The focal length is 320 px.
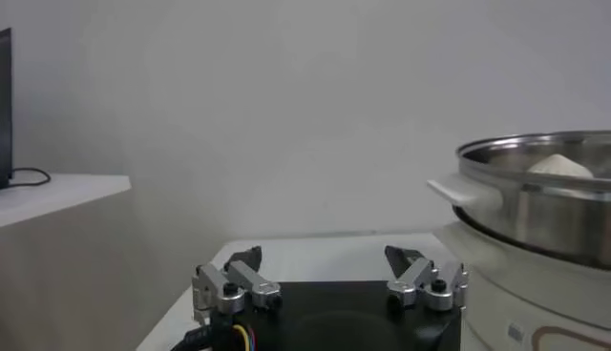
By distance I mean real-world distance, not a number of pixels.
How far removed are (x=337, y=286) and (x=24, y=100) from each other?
0.938 metres

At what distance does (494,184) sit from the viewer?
292 mm

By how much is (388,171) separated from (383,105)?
0.139 meters

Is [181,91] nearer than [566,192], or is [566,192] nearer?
[566,192]

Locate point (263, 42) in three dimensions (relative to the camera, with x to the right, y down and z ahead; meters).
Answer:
(-0.088, -0.284, 0.646)

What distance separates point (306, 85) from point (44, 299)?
3.149 ft

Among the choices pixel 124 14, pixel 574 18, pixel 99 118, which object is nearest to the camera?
pixel 574 18

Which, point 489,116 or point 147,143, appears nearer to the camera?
point 489,116

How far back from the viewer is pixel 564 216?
247 mm

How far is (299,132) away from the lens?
2.239 feet

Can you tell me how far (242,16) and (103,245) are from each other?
67.4 centimetres

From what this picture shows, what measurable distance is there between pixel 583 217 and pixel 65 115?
955 millimetres

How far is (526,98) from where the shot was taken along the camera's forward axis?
60.7cm

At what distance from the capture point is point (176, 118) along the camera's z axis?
712 mm

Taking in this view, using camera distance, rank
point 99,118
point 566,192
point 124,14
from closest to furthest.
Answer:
1. point 566,192
2. point 124,14
3. point 99,118

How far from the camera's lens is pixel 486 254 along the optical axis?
30.2cm

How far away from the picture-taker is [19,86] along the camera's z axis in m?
0.744

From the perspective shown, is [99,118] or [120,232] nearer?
[99,118]

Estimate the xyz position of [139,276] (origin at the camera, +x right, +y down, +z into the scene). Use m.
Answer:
(-0.442, 0.254, 0.834)

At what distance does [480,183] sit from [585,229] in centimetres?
8.8

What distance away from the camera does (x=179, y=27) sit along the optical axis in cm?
66.1

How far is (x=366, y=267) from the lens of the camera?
0.577 meters

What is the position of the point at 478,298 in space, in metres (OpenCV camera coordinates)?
(0.193, 0.131, 0.348)
